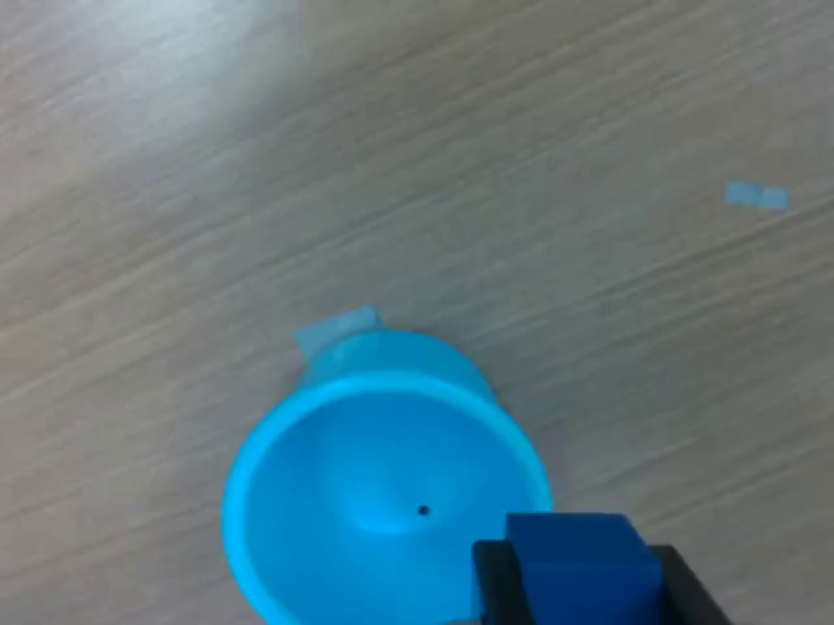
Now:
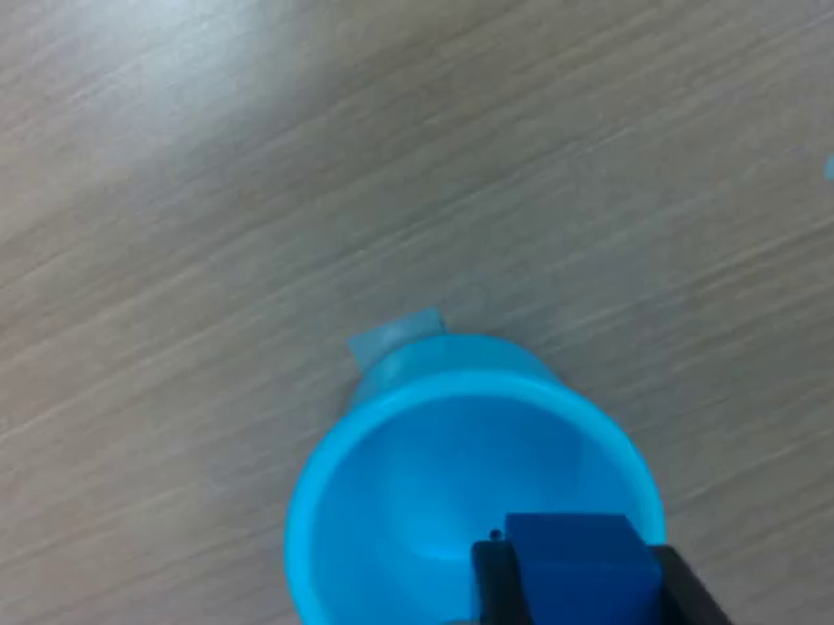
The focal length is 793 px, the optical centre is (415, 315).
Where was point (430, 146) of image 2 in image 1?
[371, 161]
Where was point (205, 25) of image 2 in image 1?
[166, 44]
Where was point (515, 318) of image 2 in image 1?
[445, 318]
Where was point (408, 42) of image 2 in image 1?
[352, 66]
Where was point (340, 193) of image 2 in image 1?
[288, 200]
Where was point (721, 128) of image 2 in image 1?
[631, 154]
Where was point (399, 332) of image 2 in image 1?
[340, 327]
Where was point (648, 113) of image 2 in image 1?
[567, 139]
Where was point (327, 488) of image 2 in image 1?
[262, 467]
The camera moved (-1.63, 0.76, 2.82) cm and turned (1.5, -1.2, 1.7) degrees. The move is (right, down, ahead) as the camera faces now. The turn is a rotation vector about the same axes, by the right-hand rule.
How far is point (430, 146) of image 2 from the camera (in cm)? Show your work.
In image 1: (371, 161)
Lens distortion: small
Corrected for the turn = (371, 161) rotated by (-1.5, 1.2, -1.7) degrees = (384, 184)
Disparity in x = 384 - 430 = -46 px
Pixels from centre = 384 - 415 = -31 px
Depth = (focal length * move right - pixels from centre * move ahead) / disparity = (793 * (-1.63) - (-31) * 2.82) / (-46) = (-1292.59 - (-87.42)) / (-46) = -1205.17 / (-46) = 26.2 cm
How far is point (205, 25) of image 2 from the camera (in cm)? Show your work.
In image 1: (166, 44)
Lens distortion: small
Corrected for the turn = (166, 44) rotated by (-1.5, 1.2, -1.7) degrees = (179, 76)
Disparity in y = 76 - 25 = 51 px
Pixels from centre = 76 - 315 = -239 px
Depth = (focal length * move down - pixels from centre * move ahead) / disparity = (793 * 0.76 - (-239) * 2.82) / 51 = (602.68 - (-673.98)) / 51 = 1276.66 / 51 = 25.0 cm
